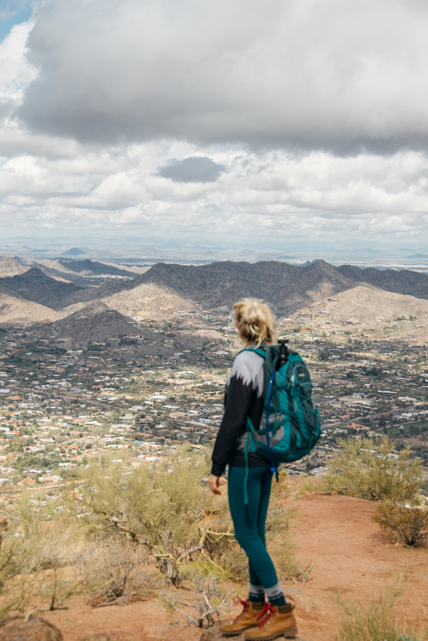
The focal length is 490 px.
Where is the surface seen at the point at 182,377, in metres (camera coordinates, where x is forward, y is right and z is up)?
(72.68, -4.78, -8.55)

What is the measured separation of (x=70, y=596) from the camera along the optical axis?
24.1 feet

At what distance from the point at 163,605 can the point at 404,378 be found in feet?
243

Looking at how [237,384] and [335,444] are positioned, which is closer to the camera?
[237,384]

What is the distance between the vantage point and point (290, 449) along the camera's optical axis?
4057 mm

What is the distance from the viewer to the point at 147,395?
61.0 meters

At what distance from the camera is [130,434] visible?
41.6 meters

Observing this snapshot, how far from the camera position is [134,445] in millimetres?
35761

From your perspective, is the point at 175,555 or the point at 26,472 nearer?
the point at 175,555

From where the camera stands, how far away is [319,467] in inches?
1470

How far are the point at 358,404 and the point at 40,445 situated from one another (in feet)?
125

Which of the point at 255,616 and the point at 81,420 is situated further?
the point at 81,420

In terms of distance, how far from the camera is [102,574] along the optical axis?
8299 millimetres

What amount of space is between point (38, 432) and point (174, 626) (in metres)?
36.3

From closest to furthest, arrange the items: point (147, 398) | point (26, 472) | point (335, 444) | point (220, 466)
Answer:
point (220, 466)
point (26, 472)
point (335, 444)
point (147, 398)

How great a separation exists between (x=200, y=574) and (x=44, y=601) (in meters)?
2.52

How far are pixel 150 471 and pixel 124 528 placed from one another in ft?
15.5

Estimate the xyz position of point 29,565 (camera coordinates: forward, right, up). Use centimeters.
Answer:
(766, -289, -383)

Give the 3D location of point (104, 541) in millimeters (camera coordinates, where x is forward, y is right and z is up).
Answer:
(10475, -2343, -4672)

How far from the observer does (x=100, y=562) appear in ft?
29.0

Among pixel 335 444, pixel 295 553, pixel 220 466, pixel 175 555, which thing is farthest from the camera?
pixel 335 444

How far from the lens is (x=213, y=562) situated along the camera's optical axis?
8455 millimetres

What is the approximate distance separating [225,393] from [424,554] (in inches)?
415
